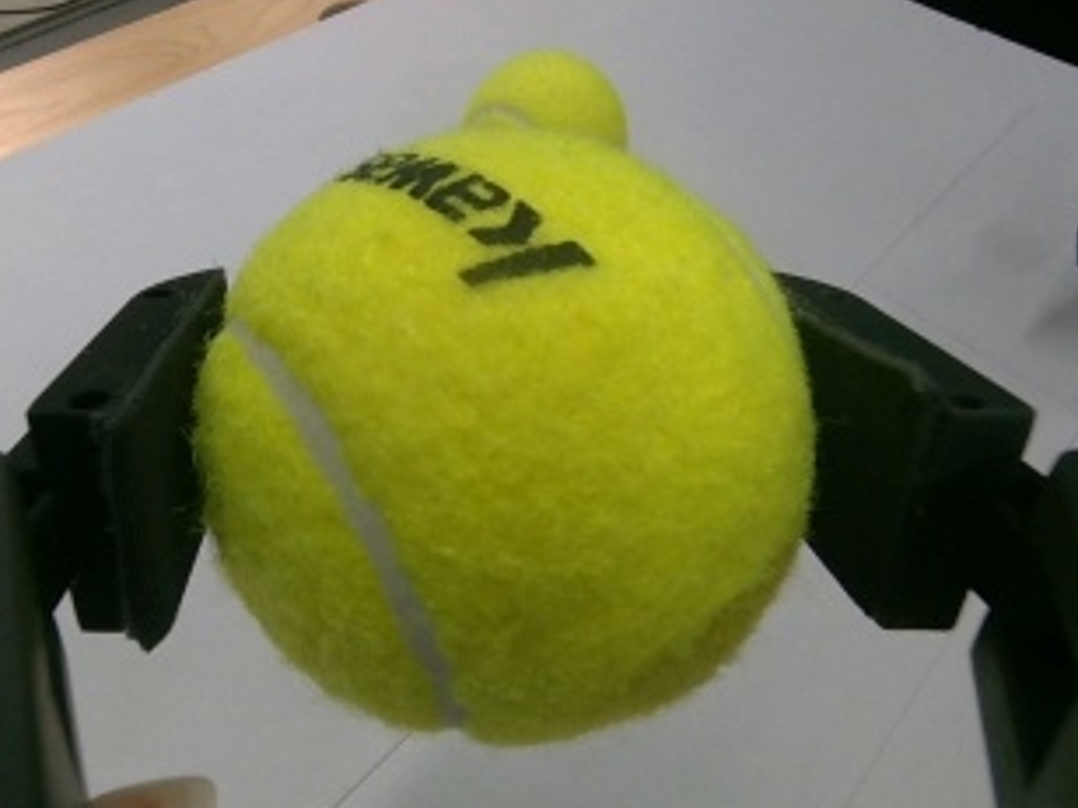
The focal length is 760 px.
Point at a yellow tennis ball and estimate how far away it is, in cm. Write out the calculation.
Pixel: (547, 89)
Edges: (486, 81), (620, 103)
Span in the image = √((620 - 486)² + (103 - 81)²) = 136 px
Physical span ≈ 5.2 cm
Depth = focal length × physical span / span in the image = 760 × 5.2 / 136 = 29.1 cm
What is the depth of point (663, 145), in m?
0.364
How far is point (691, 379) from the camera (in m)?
0.071
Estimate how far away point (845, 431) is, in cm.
9.2
